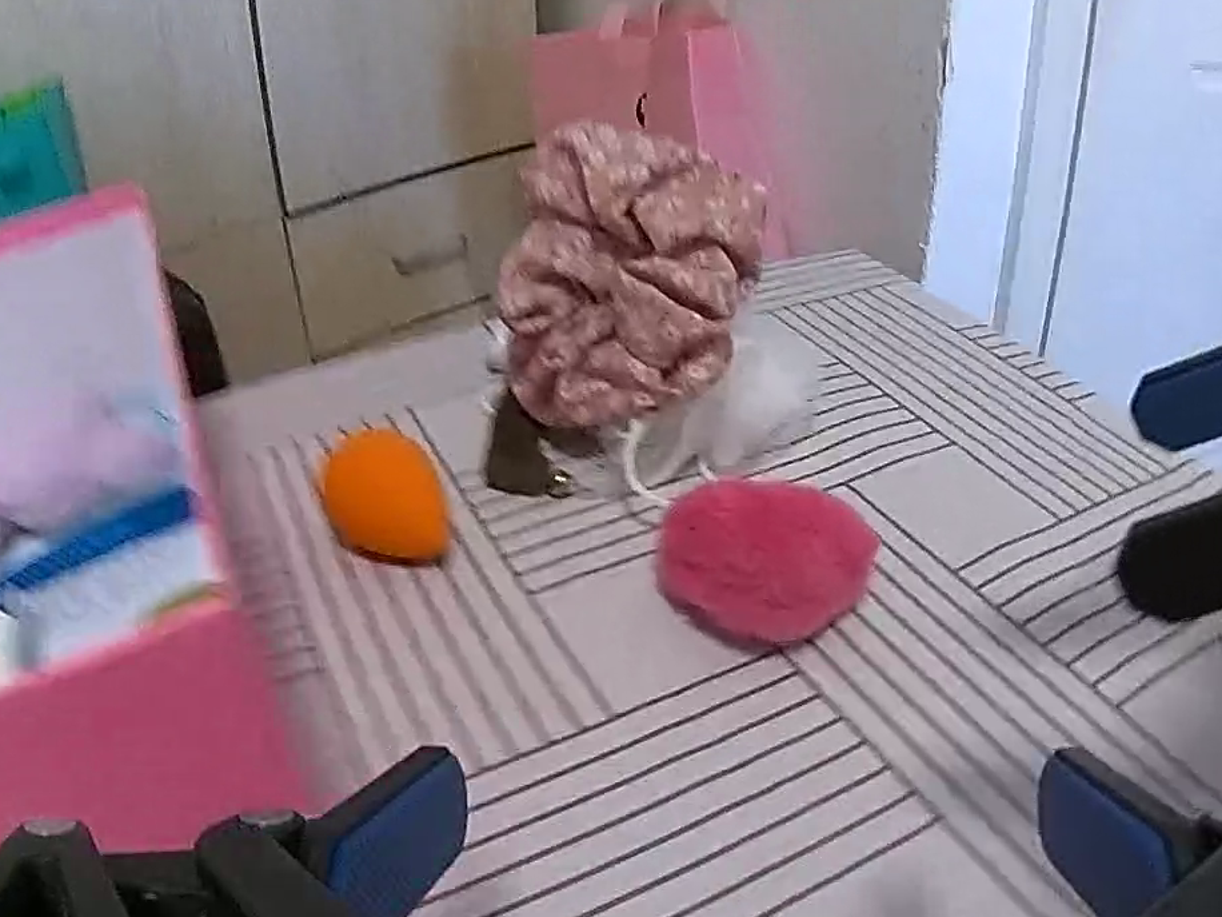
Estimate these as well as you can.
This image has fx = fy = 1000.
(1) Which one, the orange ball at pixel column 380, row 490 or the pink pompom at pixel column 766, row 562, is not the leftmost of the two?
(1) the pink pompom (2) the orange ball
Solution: (1)
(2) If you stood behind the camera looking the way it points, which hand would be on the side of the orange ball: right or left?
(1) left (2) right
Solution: (1)
